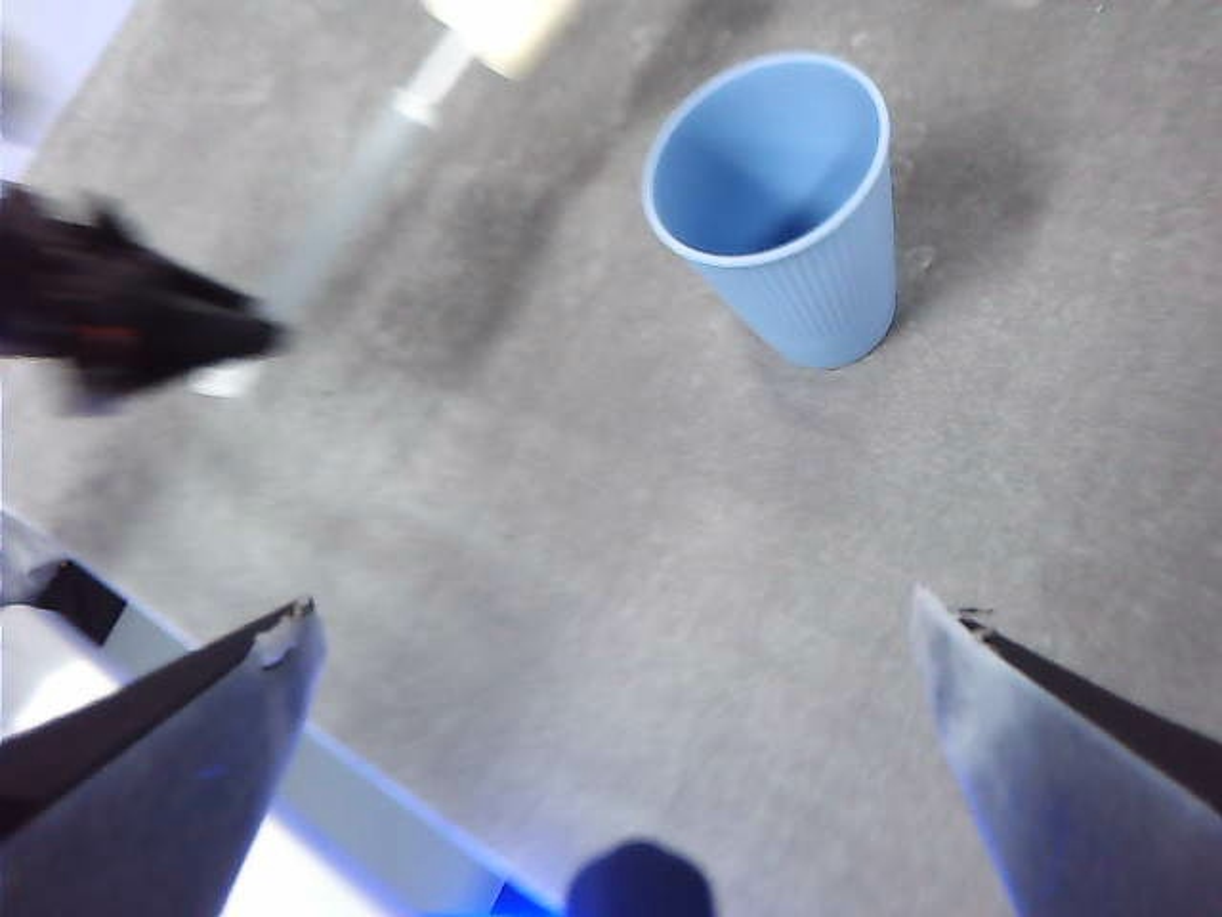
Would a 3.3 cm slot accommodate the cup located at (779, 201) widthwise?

Nope

